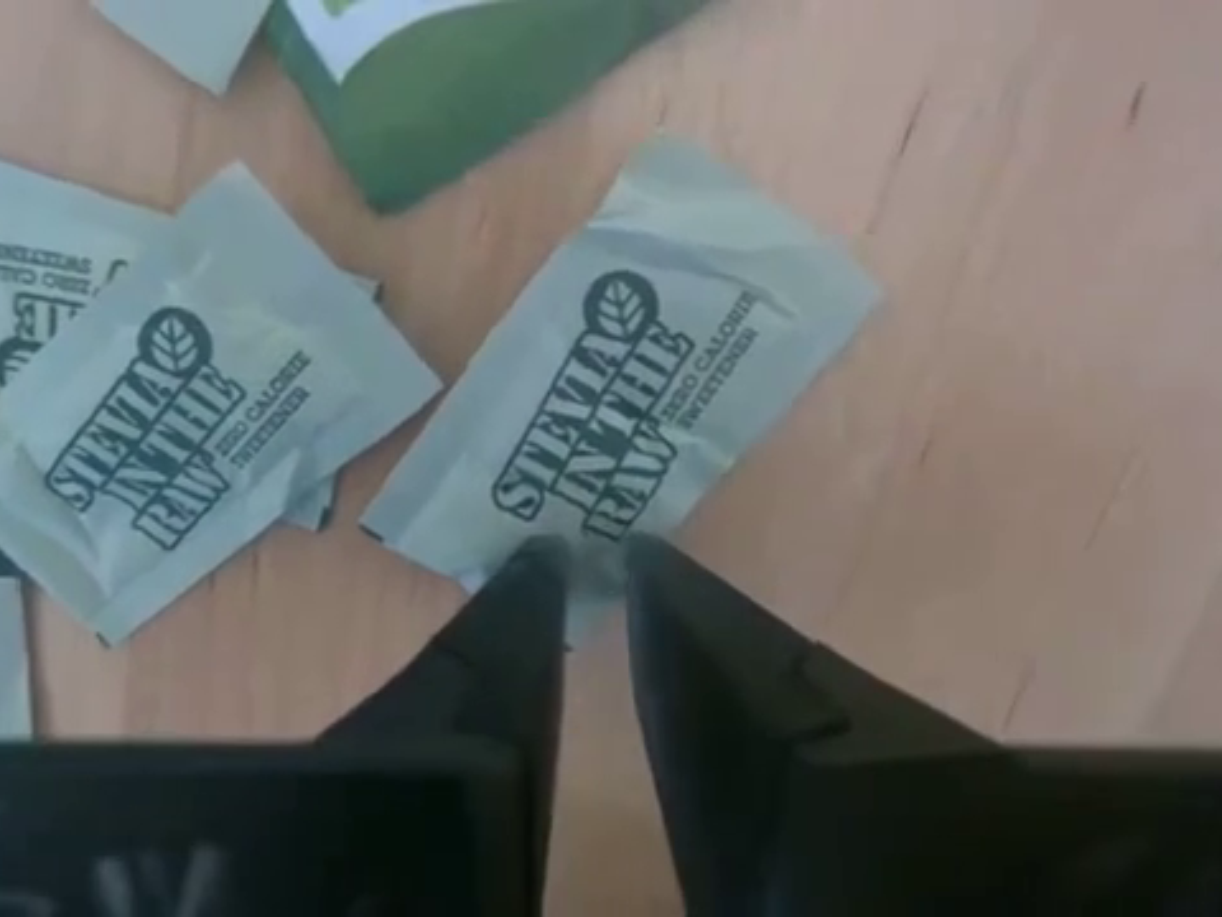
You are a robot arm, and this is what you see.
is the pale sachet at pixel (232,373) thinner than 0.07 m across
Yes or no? Yes
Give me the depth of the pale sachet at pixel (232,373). The camera is 0.105 m from the pale sachet at pixel (232,373).
